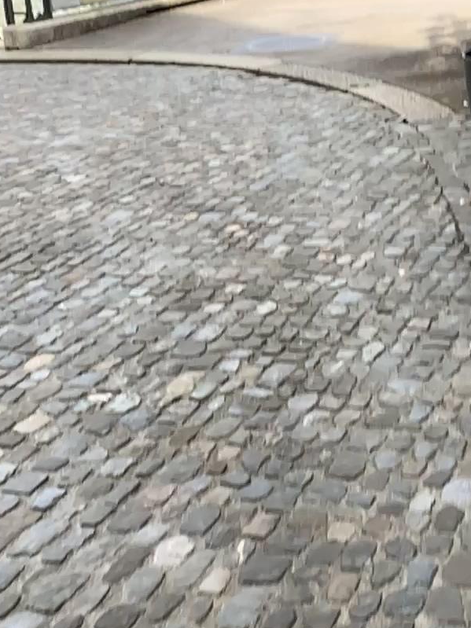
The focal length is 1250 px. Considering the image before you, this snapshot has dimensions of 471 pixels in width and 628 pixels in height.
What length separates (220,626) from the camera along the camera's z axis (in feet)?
8.28

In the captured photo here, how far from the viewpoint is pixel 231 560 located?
2.75 m

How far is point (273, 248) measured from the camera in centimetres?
479

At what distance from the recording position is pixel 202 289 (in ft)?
14.5

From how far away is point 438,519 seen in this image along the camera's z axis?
2844mm

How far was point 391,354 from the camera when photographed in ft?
12.4

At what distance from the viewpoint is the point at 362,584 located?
262 centimetres

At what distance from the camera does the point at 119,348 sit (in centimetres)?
395

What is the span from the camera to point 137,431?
11.1ft
